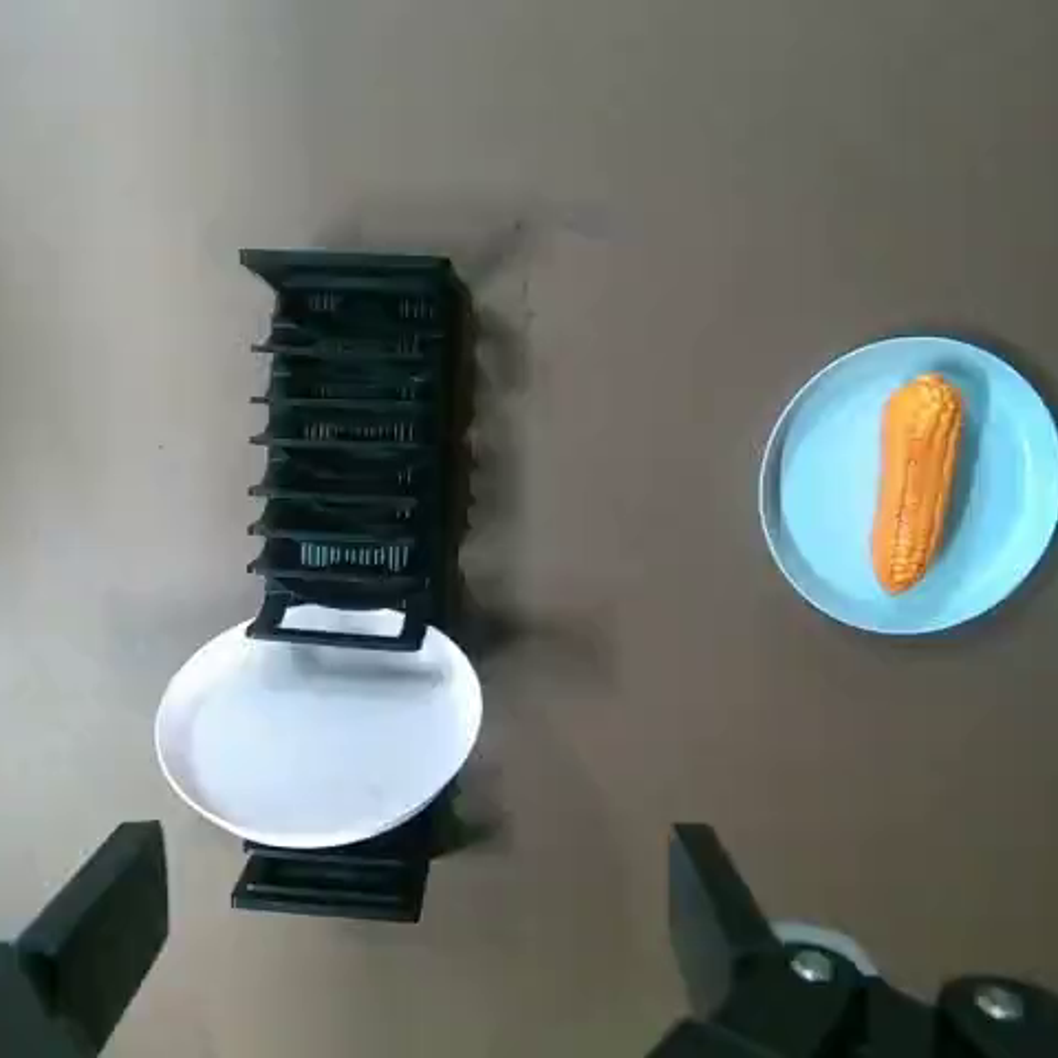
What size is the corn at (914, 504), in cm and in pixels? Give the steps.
Actual size ≈ 12.9 cm
Opposite edges: (908, 586), (926, 373)
Apparent size = √((926 - 908)² + (586 - 373)²) = 214 px
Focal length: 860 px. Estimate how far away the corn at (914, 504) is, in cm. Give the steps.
Distance from the camera = focal length × actual size / apparent size = 860 × 12.9 / 214 = 51.8 cm
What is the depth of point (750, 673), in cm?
56.8
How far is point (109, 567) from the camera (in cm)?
59.0
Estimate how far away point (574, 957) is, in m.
0.603
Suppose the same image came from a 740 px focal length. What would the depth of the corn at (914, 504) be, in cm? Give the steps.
Distance from the camera = focal length × actual size / apparent size = 740 × 12.9 / 214 = 44.6 cm
